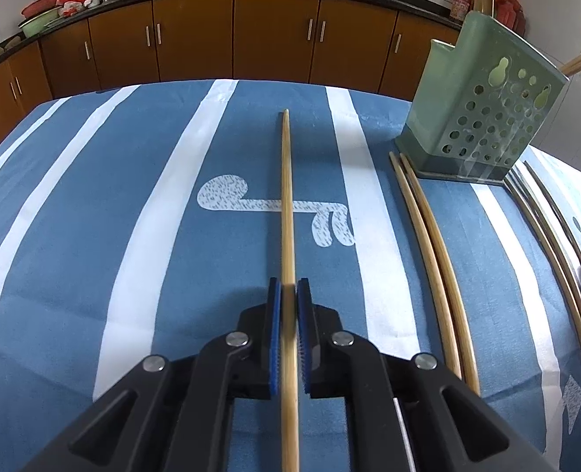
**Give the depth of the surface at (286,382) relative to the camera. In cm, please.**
10.0 cm

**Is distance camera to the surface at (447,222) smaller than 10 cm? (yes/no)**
no

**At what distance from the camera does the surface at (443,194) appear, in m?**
0.188 m

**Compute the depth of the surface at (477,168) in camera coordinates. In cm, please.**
19.2 cm

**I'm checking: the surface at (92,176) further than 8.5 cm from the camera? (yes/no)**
yes

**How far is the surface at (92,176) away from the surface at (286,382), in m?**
0.194 m

